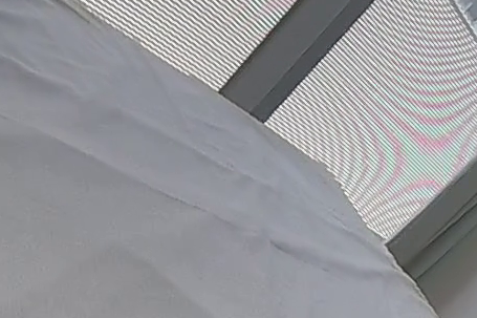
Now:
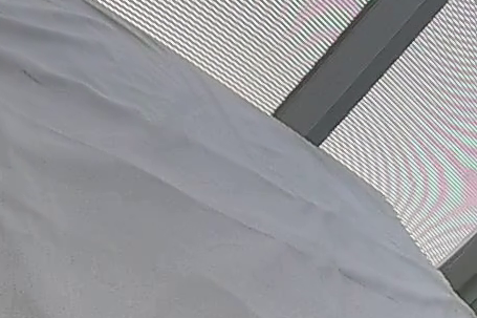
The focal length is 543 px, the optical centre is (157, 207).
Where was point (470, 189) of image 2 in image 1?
[420, 163]
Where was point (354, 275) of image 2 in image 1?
[287, 247]
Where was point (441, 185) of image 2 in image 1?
[391, 159]
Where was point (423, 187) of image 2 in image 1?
[370, 163]
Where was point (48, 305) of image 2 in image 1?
out of view
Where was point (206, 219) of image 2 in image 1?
[129, 191]
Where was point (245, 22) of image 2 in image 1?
out of view
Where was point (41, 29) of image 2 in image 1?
out of view
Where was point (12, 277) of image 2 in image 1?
out of view
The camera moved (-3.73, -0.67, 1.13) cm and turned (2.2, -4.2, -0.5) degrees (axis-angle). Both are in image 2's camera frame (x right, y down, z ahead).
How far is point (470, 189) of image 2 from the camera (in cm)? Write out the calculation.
Match in image 1: (420, 163)
Lens distortion: too large to triangulate
Depth by eye ~ 179.2 cm
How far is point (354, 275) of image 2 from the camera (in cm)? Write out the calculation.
Match in image 1: (287, 247)
Lens distortion: too large to triangulate
Depth by eye ~ 75.0 cm
